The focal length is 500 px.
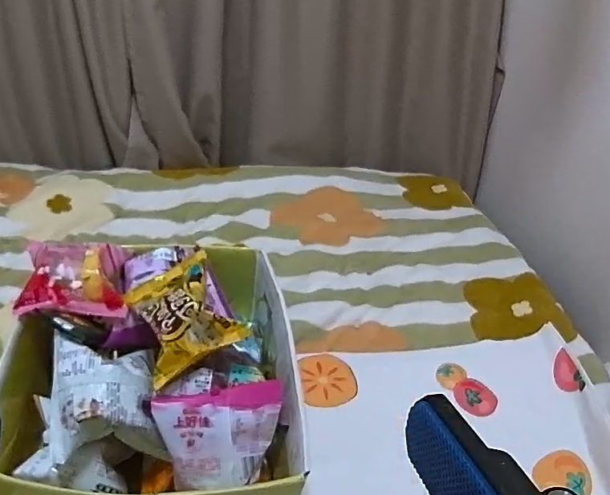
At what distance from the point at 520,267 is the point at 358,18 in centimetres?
90.1

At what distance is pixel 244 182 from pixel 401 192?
0.492 m

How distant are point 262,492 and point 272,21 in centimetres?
138.6

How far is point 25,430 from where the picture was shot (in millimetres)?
387

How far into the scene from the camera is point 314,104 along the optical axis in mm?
1560

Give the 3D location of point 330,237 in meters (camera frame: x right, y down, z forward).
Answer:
(0.064, -0.027, 1.242)

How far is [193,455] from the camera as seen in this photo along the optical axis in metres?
0.355

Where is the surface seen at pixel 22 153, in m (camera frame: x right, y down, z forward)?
(-0.938, -0.328, 1.449)

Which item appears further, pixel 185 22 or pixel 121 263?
pixel 185 22

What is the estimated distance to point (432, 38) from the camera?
1531 mm

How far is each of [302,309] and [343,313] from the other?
81 mm

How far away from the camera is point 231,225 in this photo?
1.240m

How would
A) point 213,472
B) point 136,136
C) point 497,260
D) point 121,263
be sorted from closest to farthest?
point 213,472 < point 121,263 < point 497,260 < point 136,136

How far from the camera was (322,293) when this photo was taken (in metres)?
1.041

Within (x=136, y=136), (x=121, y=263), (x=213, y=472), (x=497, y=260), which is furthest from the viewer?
(x=136, y=136)

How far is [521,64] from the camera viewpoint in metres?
1.433

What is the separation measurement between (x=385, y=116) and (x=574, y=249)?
0.773m

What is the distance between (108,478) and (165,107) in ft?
4.075

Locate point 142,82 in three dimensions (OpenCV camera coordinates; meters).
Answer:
(-0.472, -0.504, 1.372)

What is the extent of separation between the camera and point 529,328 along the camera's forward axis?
1002 mm

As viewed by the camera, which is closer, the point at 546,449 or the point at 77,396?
the point at 77,396

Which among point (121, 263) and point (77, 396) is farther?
point (121, 263)

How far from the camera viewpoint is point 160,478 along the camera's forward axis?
380 millimetres
